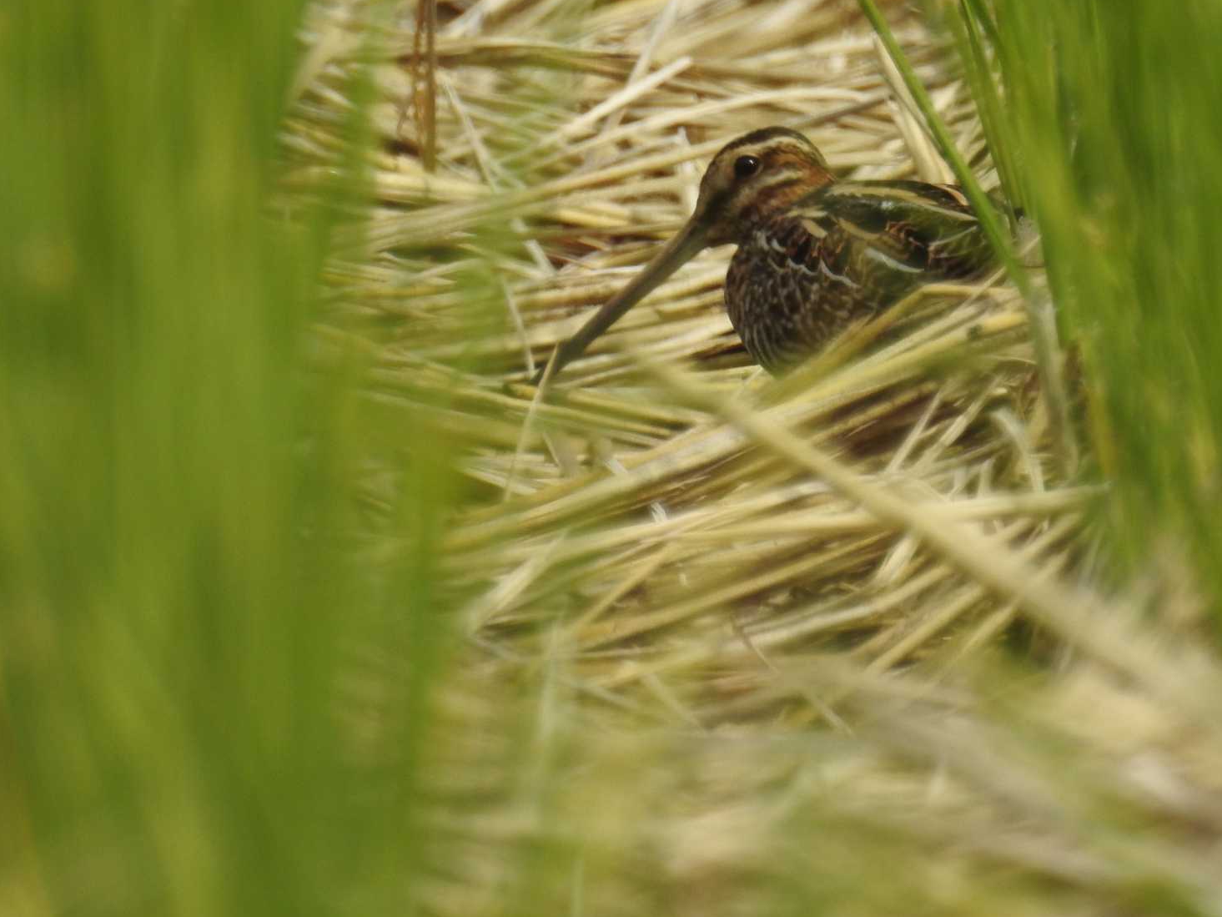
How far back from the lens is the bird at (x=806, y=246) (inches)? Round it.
37 in

